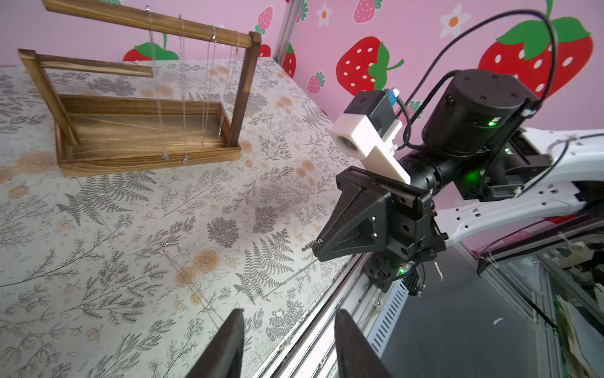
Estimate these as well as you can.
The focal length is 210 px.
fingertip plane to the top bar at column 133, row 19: 24.1 cm.
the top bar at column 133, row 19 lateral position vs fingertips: 18.5 cm to the left.
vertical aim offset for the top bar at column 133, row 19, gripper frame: 14.9 cm up.
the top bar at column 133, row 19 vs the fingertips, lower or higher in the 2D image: Higher.
